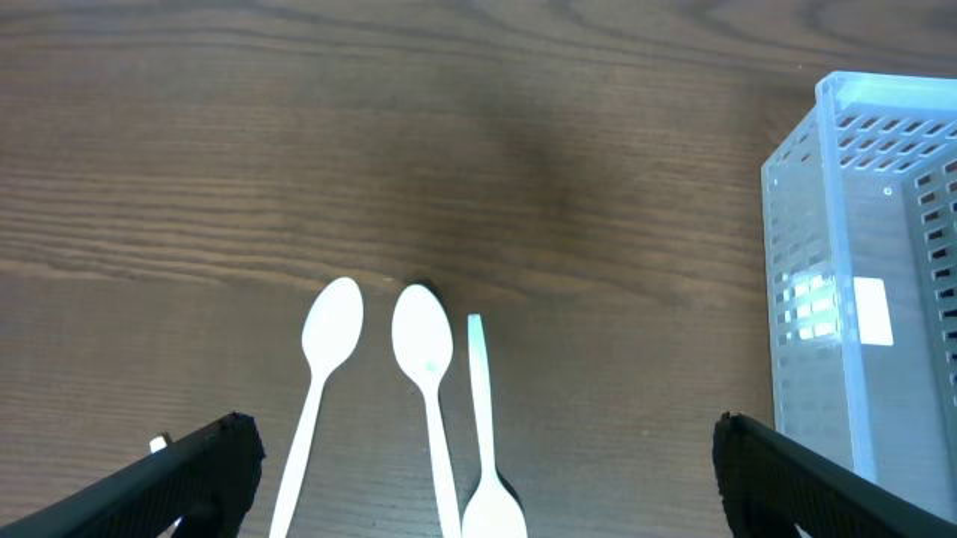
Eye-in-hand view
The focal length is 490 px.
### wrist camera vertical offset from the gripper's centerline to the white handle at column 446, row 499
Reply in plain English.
Nudge it 7.2in down.

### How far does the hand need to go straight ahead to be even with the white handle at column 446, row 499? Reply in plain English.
That'd be 5.2in.

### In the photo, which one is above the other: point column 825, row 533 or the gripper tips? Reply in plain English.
The gripper tips appear above point column 825, row 533 in the photo.

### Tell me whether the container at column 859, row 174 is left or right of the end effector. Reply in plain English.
Right.

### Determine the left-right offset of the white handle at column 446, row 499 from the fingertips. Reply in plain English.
Something like 0.8in left.

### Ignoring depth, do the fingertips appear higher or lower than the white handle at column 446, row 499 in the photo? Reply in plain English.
In the photo, the fingertips appear higher than the white handle at column 446, row 499.

